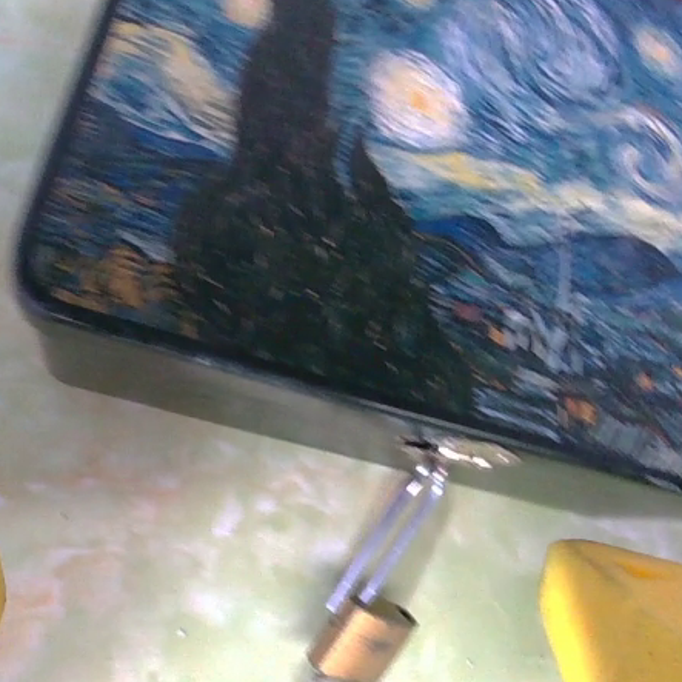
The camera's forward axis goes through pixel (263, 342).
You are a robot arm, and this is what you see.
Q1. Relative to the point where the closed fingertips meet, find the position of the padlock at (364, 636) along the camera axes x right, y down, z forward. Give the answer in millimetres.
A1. (31, 63, 95)

